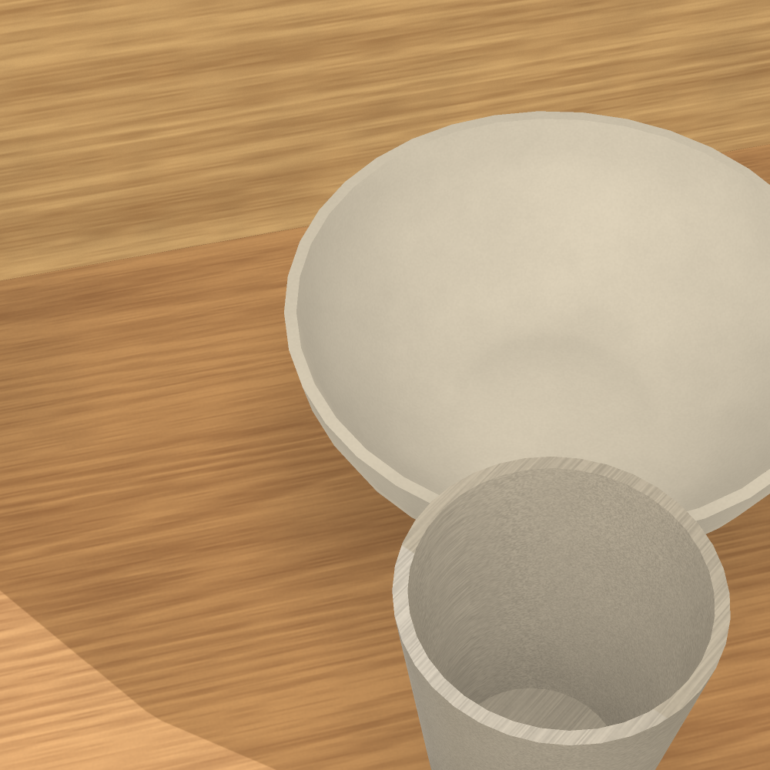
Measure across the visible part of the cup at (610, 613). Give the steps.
Physical size ≈ 6.5 cm
Edge pixels: (394, 613), (729, 613)
Size in the image = 729 - 394 = 335 px
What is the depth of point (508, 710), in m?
0.404
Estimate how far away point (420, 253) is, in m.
0.473
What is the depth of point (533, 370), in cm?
46.9
